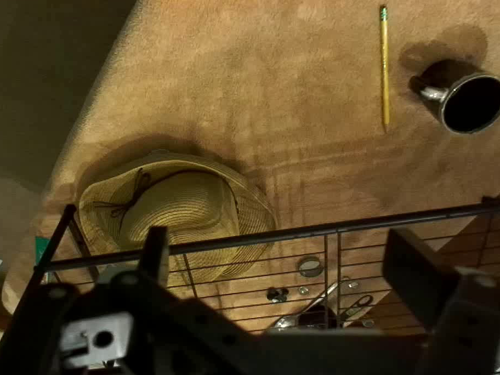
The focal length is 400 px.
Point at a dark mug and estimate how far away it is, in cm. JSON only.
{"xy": [462, 93], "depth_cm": 50.2}
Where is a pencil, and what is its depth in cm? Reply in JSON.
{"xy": [384, 69], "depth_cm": 52.2}
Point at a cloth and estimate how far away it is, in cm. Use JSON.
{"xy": [238, 83], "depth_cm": 53.7}
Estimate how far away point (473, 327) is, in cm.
8.9
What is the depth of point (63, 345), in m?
0.094
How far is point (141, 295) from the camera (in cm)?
10.8
